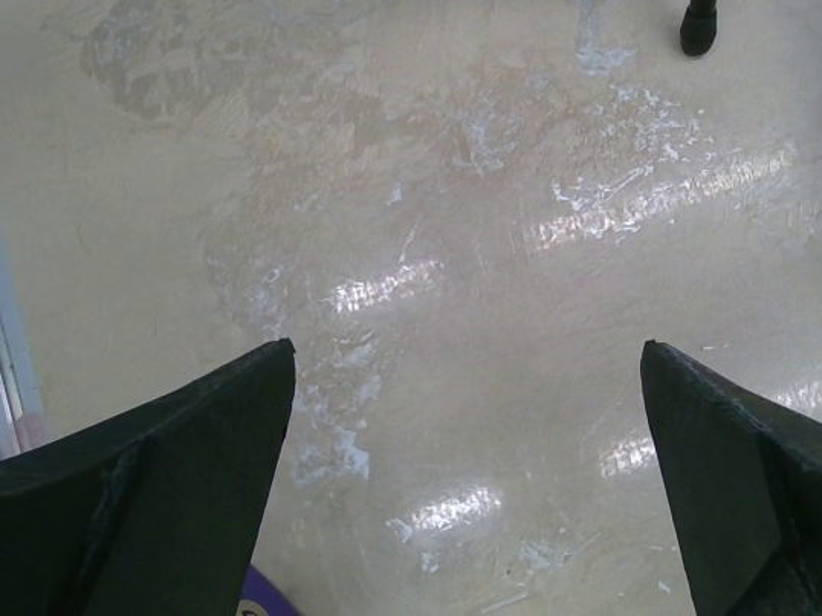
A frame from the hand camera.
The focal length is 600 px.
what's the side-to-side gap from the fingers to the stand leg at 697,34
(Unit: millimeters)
113 millimeters to the right

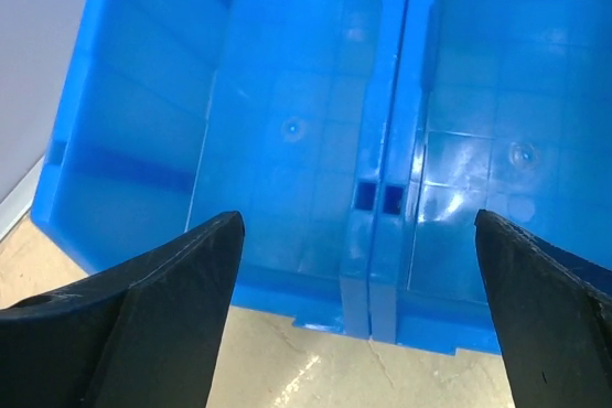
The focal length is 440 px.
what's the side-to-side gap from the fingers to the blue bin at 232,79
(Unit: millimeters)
91 millimeters to the left

